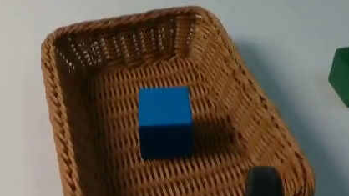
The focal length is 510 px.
what's the real distance the whole basket at (229, 72) to the blue cube at (165, 122)
[a] 41.3 cm [b] 82.6 cm [c] 20.6 cm [d] 10.3 cm
Answer: [d]
What's the blue cube at (165, 122)'s width?
[a] 4.9 cm [b] 9.1 cm
Answer: [a]
real length of the blue cube at (165, 122)?
[a] 3.4 cm [b] 6.9 cm [c] 2.4 cm [d] 4.9 cm
Answer: [b]
